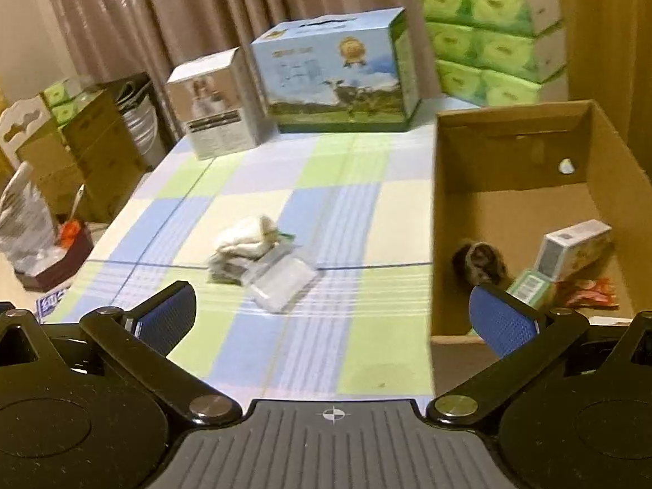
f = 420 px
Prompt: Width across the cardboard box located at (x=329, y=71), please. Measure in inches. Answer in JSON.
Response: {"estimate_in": 11.6}

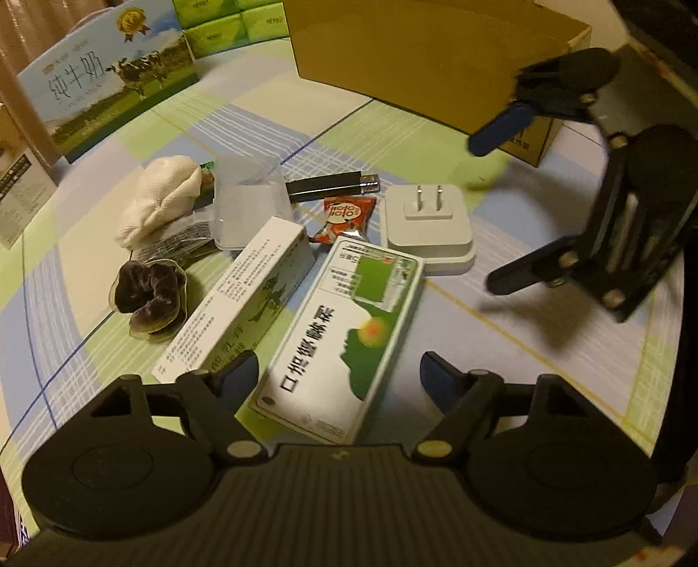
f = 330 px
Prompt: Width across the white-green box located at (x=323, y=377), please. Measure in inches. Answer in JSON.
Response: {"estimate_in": 2.2}

